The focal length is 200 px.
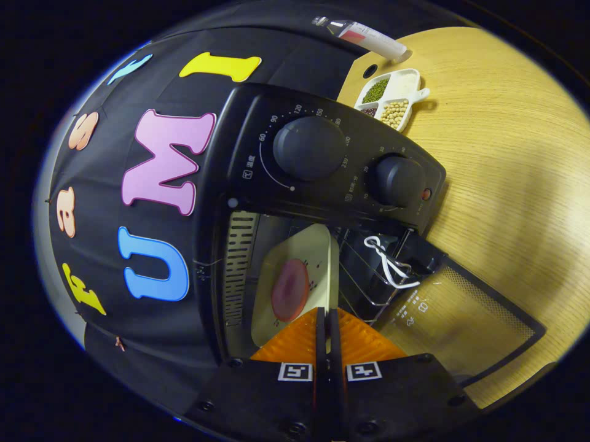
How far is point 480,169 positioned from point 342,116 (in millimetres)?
140

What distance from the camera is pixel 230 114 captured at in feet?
0.271

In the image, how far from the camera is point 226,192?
0.099 m

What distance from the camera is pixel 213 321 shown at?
0.427ft

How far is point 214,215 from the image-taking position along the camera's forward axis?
102 millimetres

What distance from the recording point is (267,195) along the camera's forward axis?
0.346 feet

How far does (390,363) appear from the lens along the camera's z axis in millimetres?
54

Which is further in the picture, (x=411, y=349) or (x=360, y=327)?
(x=411, y=349)

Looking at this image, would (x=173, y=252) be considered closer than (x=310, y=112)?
No

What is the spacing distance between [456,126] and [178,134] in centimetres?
70.3

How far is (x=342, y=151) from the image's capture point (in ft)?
0.315

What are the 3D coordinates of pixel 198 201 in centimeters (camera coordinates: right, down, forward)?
(-5.2, -1.2, 9.9)

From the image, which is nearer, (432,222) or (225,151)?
(225,151)

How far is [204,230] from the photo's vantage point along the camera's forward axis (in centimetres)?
10.3

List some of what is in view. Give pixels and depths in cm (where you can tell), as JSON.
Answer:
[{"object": "tube", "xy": [365, 37]}, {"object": "wire rack", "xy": [369, 276]}, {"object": "wooden table", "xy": [510, 183]}, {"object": "black toaster oven", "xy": [319, 183], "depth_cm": 11.1}, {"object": "pale plate", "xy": [308, 258], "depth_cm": 19.3}]

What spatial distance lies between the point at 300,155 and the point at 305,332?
0.111 m

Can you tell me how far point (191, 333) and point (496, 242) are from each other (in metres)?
0.999

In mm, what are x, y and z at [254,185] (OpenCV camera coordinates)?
(-21, -21, 101)
